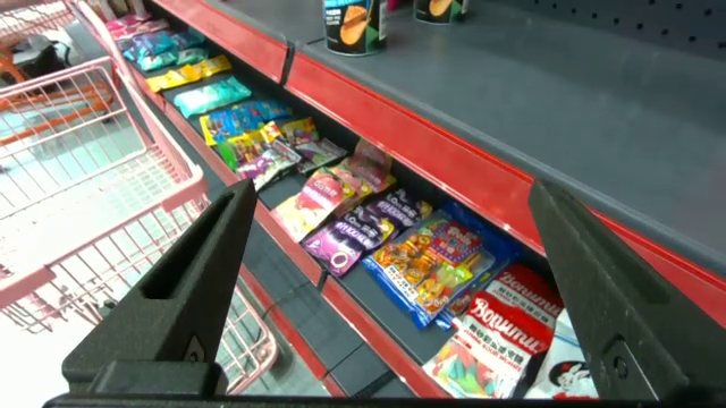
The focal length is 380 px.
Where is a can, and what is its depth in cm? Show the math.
Pixel: (354, 17)
Edges: (324, 27), (385, 27)
Apparent size = 385 - 324 = 61 px
Physical size ≈ 5.9 cm
Distance = focal length * physical size / apparent size = 380 * 5.9 / 61 = 36.8 cm
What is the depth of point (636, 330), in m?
0.075
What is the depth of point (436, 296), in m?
0.611
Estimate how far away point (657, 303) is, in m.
0.081
